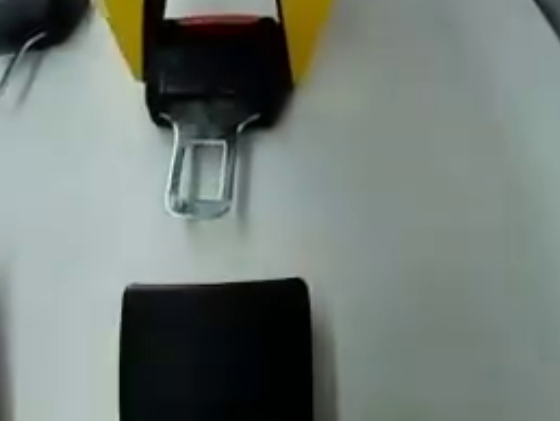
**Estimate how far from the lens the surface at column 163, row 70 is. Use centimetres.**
16.0

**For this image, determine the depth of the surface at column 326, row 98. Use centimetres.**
18.6

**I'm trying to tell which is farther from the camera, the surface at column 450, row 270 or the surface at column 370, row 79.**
surface at column 370, row 79

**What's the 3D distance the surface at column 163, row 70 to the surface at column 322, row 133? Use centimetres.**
6.4

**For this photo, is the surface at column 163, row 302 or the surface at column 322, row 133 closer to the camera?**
surface at column 163, row 302

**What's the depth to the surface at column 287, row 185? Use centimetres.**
16.6

